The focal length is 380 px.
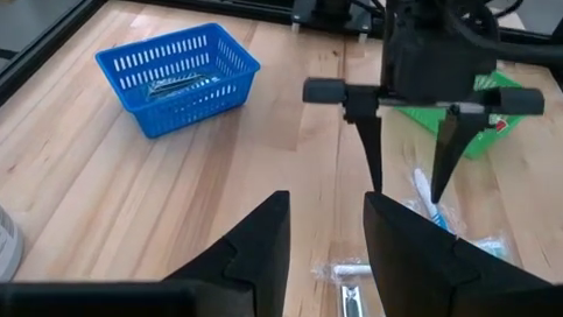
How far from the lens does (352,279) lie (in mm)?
330

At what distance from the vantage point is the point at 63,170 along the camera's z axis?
1.261 feet

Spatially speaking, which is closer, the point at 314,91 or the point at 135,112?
the point at 314,91

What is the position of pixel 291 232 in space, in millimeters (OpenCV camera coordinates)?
(10, 69, 357)

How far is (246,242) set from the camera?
7.5 cm

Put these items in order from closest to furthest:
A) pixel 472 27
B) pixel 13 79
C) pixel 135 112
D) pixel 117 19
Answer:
pixel 472 27 → pixel 135 112 → pixel 13 79 → pixel 117 19

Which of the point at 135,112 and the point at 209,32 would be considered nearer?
the point at 135,112

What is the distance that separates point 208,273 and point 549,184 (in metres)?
0.480

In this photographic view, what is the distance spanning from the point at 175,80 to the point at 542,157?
1.522ft

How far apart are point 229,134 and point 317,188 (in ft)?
0.396

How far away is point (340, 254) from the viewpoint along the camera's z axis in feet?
1.136

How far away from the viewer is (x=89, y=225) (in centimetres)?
34.7

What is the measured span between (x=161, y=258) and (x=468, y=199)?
31.3 centimetres

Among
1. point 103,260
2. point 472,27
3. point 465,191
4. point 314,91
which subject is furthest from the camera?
point 465,191

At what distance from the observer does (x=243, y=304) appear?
2.16 inches

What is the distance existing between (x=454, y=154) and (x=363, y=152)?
145mm

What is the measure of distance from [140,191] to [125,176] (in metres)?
0.027

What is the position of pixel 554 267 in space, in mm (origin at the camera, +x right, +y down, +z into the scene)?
(261, 105, 353)

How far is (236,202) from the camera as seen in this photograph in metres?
0.375

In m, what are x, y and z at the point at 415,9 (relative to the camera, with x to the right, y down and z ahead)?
(0.093, -0.103, 0.255)

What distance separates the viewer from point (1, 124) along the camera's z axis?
0.419 meters

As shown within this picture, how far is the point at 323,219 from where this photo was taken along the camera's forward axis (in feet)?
1.211

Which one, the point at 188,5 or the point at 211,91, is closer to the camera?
the point at 211,91
